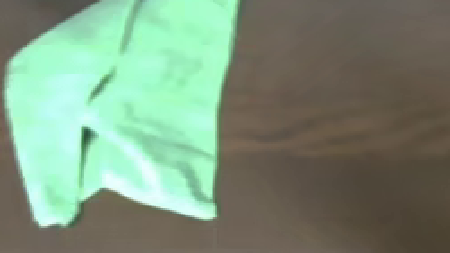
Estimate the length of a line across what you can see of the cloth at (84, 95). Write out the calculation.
Real size ≈ 19.1 cm
Opposite edges: (5, 92), (217, 101)
Size in the image = √((217 - 5)² + (101 - 92)²) = 212 px
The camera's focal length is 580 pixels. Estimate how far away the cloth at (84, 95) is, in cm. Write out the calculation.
Depth = focal length · real size / size in the image = 580 · 19.1 / 212 = 52.3 cm
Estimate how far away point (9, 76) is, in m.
0.536
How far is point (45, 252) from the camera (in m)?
0.466
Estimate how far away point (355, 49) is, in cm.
56.7
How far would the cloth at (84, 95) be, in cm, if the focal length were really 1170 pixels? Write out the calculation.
Depth = focal length · real size / size in the image = 1170 · 19.1 / 212 = 105.4 cm
